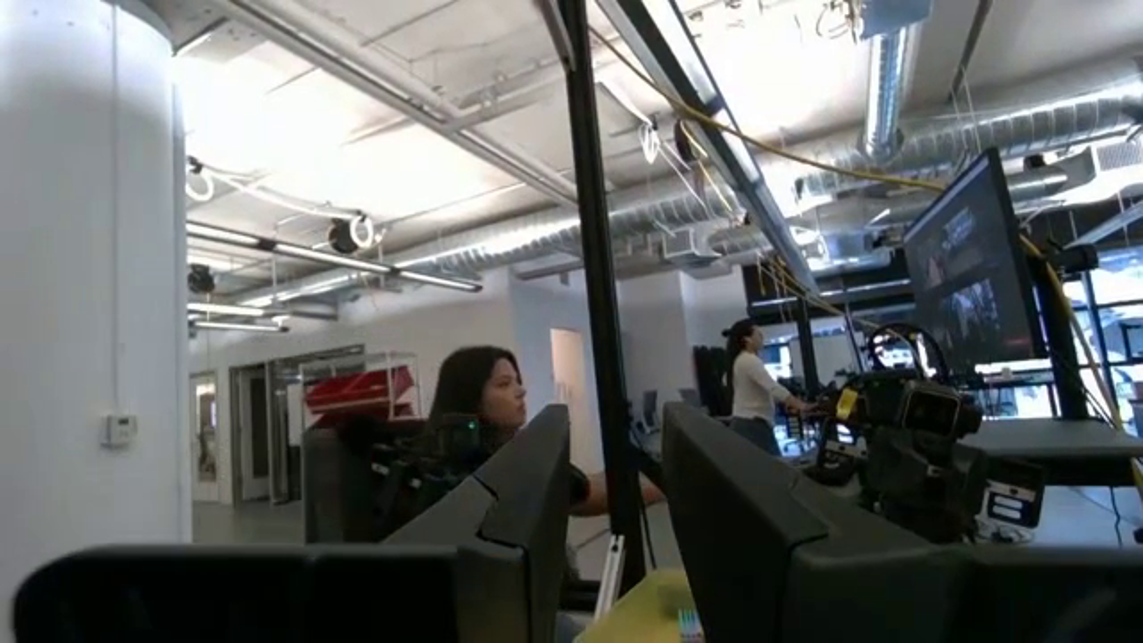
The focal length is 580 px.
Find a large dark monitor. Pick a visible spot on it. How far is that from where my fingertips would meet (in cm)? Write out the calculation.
Where the fingertips would meet: pixel (624, 425), depth ≈ 10.9 cm
Large dark monitor: pixel (967, 259), depth ≈ 113.8 cm
Forward = object depth - fingertip depth = 113.8 - 10.9 = 102.9 cm
Right of the fingertips ≈ 78.3 cm
Down from the fingertips ≈ -15.1 cm
Distance = √(forward² + right² + down²) = √(102.9² + 78.3² + (-15.1)²) = 130.2 cm
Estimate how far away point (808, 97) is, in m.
3.662
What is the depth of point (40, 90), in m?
1.939
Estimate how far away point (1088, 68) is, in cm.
364.8
